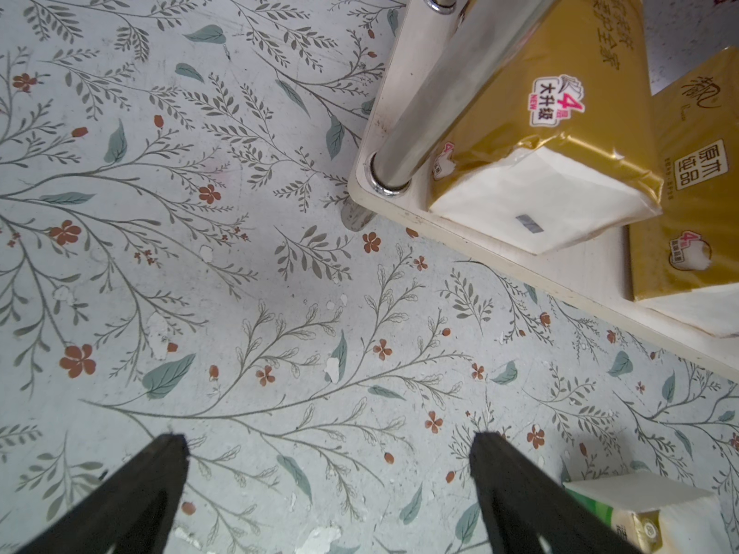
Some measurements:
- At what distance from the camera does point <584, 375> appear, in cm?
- 29.3 cm
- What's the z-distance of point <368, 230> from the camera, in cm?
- 25.0 cm
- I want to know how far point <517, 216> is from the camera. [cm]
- 17.9 cm
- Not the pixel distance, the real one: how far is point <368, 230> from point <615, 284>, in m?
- 0.178 m
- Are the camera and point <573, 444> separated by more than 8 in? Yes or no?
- yes
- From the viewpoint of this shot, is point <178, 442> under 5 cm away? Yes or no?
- no
